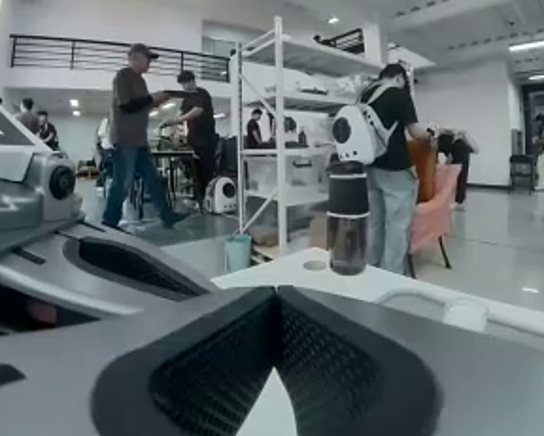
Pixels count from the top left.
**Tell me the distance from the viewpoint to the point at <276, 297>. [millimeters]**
About 111 millimeters

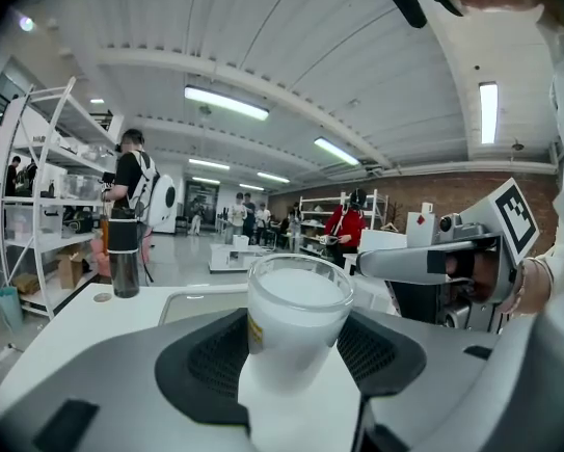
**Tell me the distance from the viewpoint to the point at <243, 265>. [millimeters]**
About 2764 millimeters

